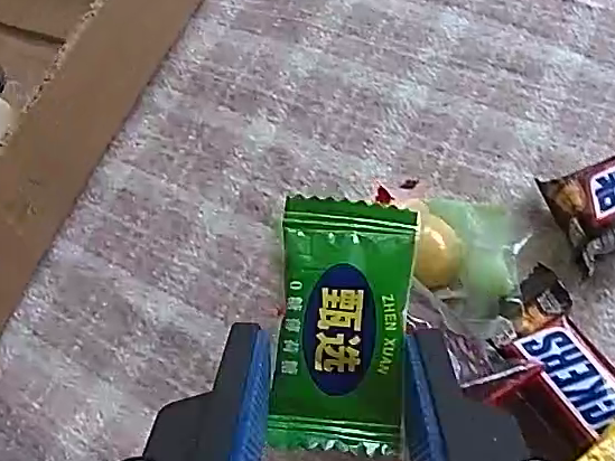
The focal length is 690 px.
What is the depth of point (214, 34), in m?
0.300
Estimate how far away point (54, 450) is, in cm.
21.5
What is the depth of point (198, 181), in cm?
26.3
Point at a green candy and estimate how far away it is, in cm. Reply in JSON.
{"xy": [350, 256], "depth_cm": 12.3}
